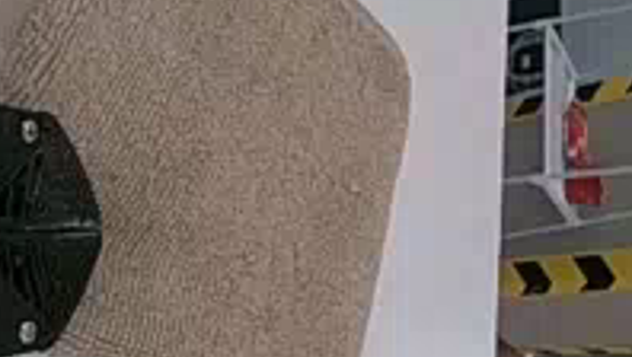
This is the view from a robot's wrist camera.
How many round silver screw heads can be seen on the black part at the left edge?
There are two screw heads.

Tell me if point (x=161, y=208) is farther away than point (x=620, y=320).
no

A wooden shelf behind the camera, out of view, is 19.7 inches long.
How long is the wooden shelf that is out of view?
19.7 inches

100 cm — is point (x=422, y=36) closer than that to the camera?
yes

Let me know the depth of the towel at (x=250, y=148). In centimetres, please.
24.2 cm

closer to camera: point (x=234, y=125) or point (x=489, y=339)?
point (x=234, y=125)

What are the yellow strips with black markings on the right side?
Hazard warning tape

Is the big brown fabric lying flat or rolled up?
Lying flat

